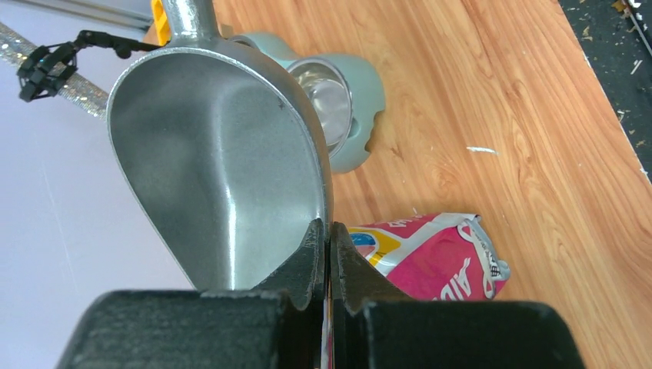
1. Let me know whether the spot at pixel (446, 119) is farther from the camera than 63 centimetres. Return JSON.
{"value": false}
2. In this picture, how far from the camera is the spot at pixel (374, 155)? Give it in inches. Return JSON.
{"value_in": 17.1}
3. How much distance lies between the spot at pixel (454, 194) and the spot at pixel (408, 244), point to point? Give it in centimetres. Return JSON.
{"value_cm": 10.9}
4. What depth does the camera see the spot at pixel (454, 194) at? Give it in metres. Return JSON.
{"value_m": 0.377}
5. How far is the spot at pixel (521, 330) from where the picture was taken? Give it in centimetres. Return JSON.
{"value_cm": 3.2}
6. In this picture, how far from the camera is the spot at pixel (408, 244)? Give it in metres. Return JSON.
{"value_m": 0.305}
